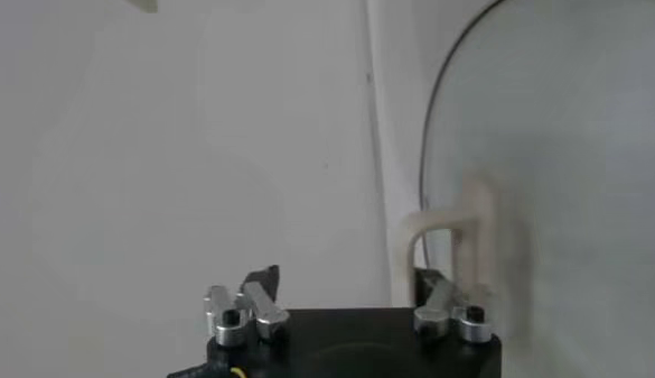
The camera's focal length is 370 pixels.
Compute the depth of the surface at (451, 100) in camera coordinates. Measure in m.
I'd estimate 0.274 metres.

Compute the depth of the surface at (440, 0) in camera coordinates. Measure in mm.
Its depth is about 271 millimetres.

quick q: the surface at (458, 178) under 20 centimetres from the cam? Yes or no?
No.

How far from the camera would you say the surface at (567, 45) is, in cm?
Around 16.0 centimetres.

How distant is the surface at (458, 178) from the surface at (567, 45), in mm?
It's about 131 millimetres.

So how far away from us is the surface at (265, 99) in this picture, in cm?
Somewhere near 47.7 centimetres.

